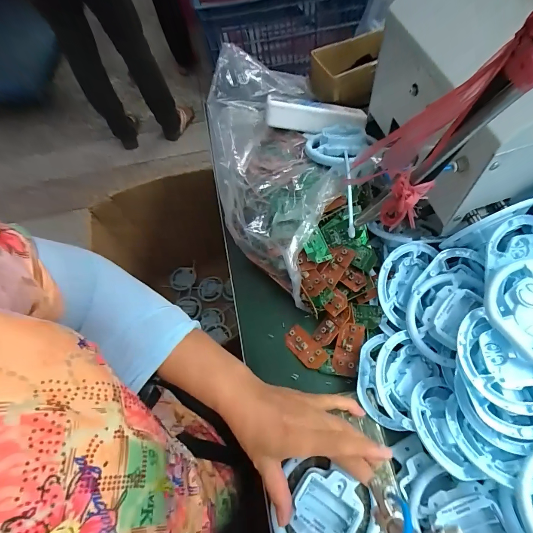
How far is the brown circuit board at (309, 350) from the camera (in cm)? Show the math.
Endpoints: (289, 330), (323, 365)
True span ≈ 6.1 cm
Apparent span = sqrt((323 - 289)^2 + (365 - 330)^2) = 49 px
Focal length ≈ 320 px
Depth = focal length * true span / apparent span = 320 * 6.1 / 49 = 39.8 cm
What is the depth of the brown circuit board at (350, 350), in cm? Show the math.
Endpoints: (354, 323), (341, 376)
True span ≈ 6.5 cm
Apparent span = sqrt((354 - 341)^2 + (376 - 323)^2) = 55 px
Depth = focal length * true span / apparent span = 320 * 6.5 / 55 = 37.8 cm
